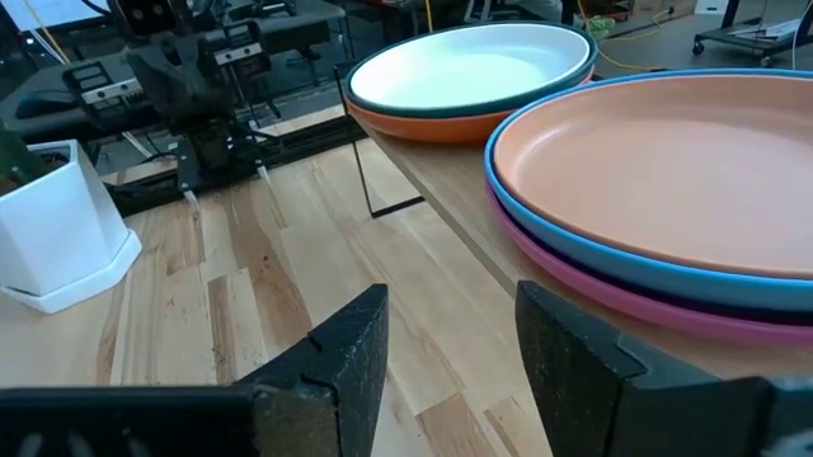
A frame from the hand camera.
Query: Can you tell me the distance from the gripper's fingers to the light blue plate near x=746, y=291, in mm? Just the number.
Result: 83
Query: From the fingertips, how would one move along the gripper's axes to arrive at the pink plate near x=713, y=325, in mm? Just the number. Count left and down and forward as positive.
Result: -81, 16, 12
